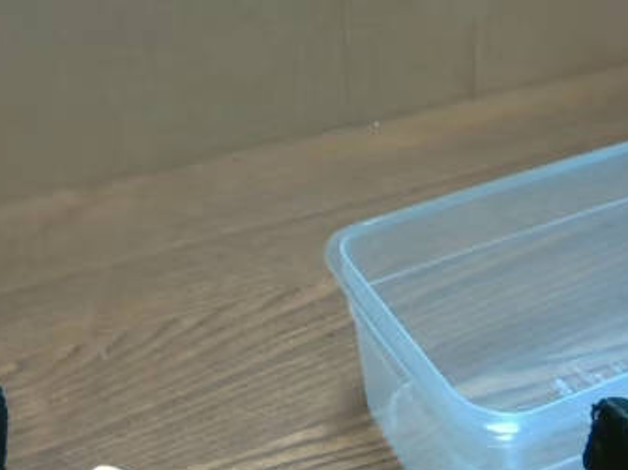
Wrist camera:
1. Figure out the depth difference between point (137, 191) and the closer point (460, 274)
0.247 m.
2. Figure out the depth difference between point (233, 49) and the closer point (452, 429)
0.371 m.
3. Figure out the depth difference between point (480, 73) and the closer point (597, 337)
0.311 m.
